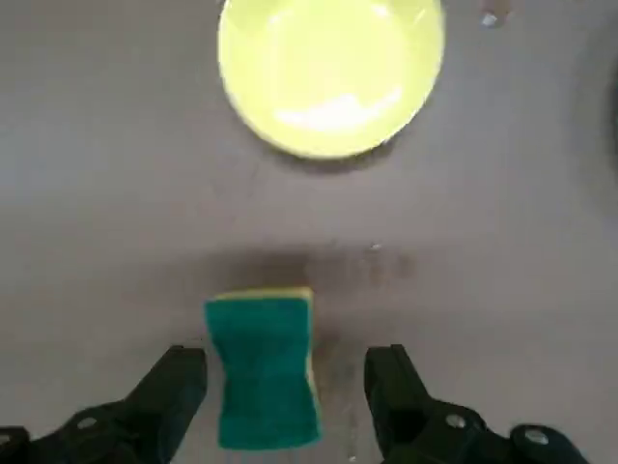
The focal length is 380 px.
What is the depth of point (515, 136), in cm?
24.1
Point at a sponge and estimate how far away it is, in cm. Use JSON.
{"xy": [265, 372], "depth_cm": 23.7}
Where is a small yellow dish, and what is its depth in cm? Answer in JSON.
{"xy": [332, 72], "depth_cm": 23.3}
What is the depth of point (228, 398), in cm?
24.0
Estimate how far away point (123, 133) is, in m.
0.253
